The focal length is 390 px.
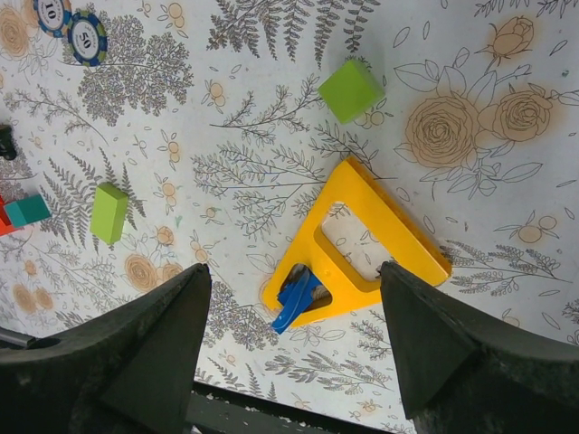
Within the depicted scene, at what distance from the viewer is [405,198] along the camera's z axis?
0.801 feet

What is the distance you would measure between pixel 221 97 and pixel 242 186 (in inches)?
2.57

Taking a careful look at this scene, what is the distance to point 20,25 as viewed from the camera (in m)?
0.336

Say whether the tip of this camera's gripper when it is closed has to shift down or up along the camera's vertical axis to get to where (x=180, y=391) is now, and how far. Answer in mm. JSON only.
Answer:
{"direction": "down", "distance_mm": 30}

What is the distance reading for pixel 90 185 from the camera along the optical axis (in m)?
0.363

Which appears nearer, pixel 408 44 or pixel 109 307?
pixel 408 44

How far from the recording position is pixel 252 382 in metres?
0.355

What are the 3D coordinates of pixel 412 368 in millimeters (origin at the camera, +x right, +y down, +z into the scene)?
(34, 42, 108)

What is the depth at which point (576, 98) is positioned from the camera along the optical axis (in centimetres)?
19.2

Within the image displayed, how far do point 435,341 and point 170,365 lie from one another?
0.222ft

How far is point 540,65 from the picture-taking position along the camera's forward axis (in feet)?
0.638

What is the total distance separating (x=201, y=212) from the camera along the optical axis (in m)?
0.317

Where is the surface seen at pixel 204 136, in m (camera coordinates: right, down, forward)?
(-0.064, -0.060, 0.293)

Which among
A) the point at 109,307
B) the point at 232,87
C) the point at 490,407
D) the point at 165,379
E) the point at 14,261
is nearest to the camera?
the point at 490,407

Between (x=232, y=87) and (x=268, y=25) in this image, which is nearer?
(x=268, y=25)

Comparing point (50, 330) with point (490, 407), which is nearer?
point (490, 407)

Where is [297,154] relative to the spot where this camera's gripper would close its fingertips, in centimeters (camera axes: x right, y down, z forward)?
(0.3, -6.3, 11.7)

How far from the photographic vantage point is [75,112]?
0.341m

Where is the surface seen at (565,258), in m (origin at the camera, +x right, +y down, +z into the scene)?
(0.157, 0.023, 0.216)

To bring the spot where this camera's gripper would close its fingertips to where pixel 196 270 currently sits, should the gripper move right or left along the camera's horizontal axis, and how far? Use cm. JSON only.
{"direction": "left", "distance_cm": 3.3}

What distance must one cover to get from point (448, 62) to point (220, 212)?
18.9 cm

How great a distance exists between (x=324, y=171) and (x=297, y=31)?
0.290 feet

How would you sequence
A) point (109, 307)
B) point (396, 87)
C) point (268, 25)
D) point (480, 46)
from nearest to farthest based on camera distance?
point (480, 46) < point (396, 87) < point (268, 25) < point (109, 307)

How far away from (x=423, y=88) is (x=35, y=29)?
1.052ft

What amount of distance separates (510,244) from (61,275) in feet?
1.413

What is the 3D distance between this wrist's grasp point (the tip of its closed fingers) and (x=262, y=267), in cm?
16.2

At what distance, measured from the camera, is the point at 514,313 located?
23.8cm
